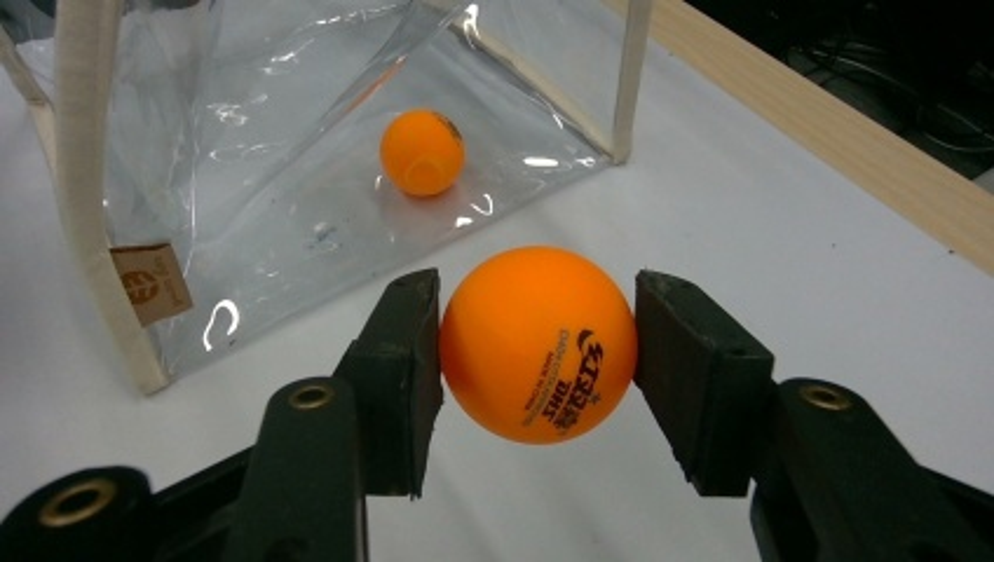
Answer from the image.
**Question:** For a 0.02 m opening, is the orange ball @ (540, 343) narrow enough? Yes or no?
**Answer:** No

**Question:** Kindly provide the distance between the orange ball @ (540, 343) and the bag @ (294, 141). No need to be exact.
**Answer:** 0.24 m

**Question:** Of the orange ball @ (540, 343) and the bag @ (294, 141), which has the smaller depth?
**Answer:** The orange ball

